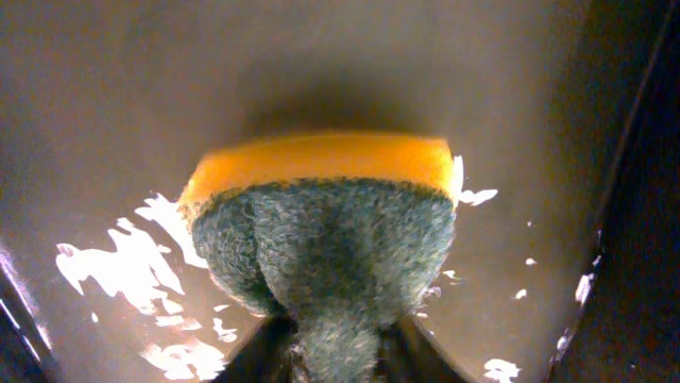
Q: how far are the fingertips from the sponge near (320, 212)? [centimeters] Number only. 4.4
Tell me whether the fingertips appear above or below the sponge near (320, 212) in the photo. below
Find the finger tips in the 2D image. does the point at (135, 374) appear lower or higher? lower
